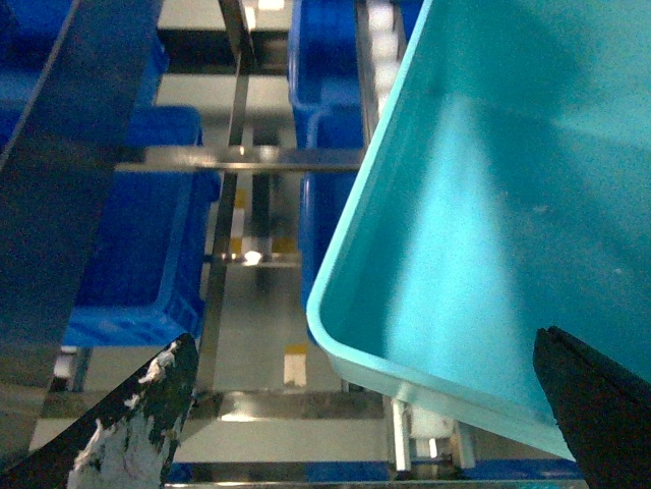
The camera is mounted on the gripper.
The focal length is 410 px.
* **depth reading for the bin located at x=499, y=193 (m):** 0.273
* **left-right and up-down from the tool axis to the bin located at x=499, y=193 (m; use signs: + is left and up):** (-0.103, -0.035)
